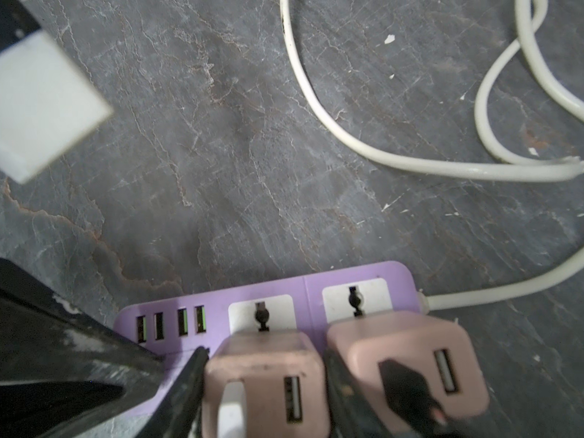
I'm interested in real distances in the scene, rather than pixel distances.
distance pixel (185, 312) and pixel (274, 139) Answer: 12 cm
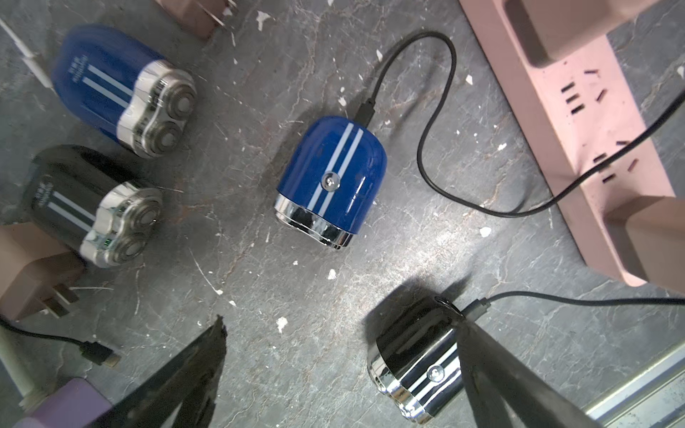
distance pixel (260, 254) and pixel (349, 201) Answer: 8 cm
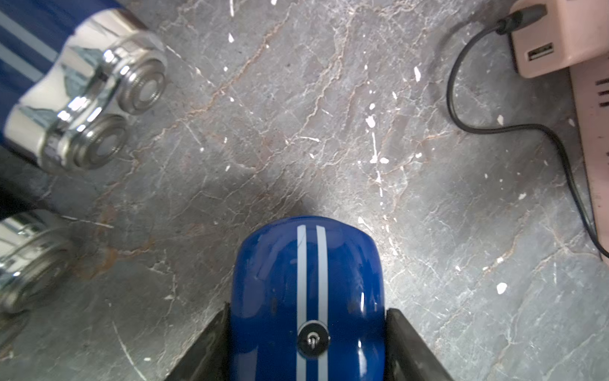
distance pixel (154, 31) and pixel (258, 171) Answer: 7 cm
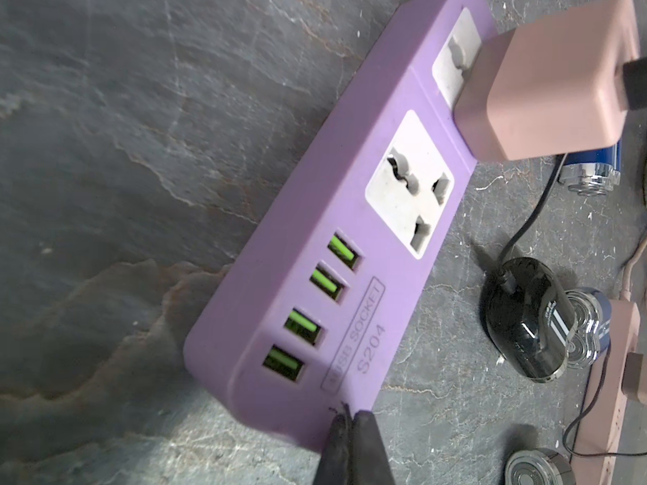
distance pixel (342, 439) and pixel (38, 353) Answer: 7 cm
